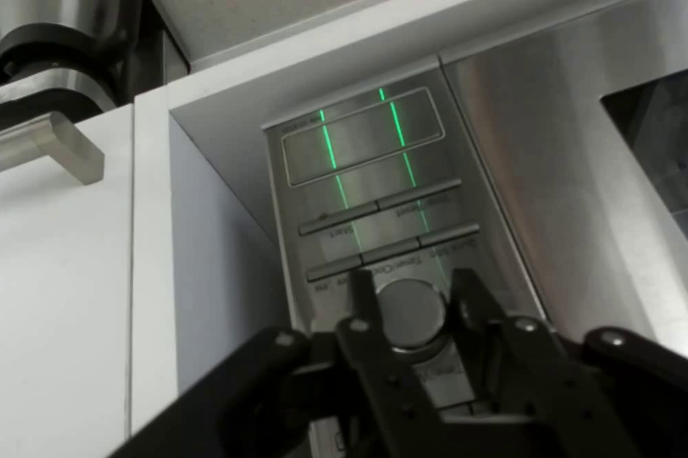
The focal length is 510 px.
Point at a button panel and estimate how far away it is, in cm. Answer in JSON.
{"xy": [356, 147], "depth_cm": 22.1}
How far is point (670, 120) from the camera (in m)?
0.19
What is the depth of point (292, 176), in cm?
22.5
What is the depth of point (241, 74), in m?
0.25
